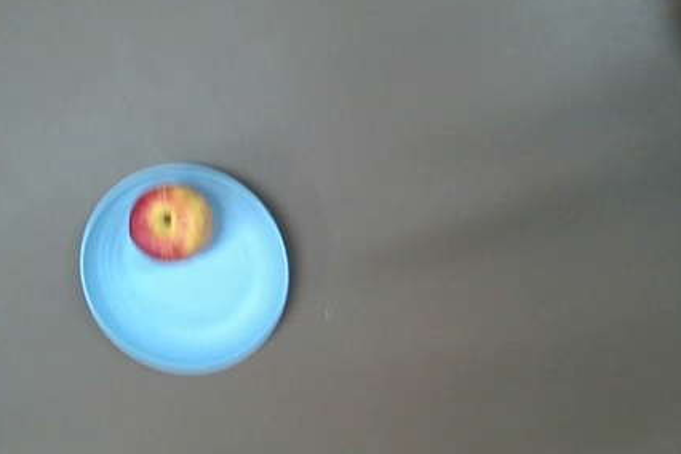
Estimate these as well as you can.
In reality, the blue plate is 19.9 centimeters wide.
In reality, the apple at 171,218 is 7.1 centimeters wide.
Measured from the camera, the blue plate is 61.6 centimeters away.
Between the blue plate at 189,317 and the apple at 171,218, the distance is 11.8 centimeters.
